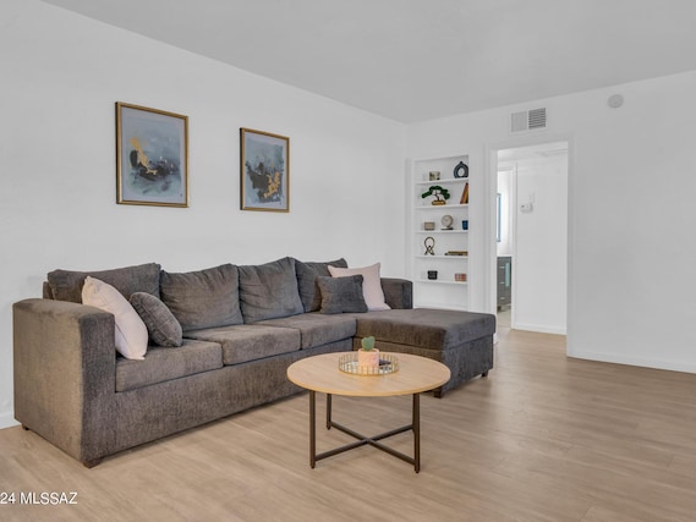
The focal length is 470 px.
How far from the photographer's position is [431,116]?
5.58m

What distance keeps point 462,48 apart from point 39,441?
3773 millimetres

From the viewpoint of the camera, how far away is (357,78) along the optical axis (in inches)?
171

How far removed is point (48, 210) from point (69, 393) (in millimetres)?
1282

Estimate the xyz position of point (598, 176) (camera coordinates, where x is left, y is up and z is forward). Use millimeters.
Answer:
(-2418, 813, 4499)

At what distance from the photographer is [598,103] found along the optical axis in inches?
177

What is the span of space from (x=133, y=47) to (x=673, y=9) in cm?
363

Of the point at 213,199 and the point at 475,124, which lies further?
the point at 475,124

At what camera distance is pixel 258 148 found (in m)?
4.29

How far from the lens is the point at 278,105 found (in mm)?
4459

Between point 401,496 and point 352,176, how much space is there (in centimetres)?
382

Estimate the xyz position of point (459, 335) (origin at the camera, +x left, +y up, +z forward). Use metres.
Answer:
(-0.83, -0.55, 3.49)

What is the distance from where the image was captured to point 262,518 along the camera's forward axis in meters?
1.88

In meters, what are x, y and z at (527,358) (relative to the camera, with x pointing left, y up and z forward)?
(-1.75, -0.95, 4.56)

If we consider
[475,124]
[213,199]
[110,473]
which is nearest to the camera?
[110,473]

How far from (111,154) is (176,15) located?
3.38ft

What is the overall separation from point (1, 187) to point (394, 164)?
4.06m

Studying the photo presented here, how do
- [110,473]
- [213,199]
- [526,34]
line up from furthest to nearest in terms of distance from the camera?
[213,199] → [526,34] → [110,473]

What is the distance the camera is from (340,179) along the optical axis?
515 centimetres

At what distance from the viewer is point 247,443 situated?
8.60ft

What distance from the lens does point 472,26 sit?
3212 millimetres

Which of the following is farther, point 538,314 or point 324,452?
point 538,314
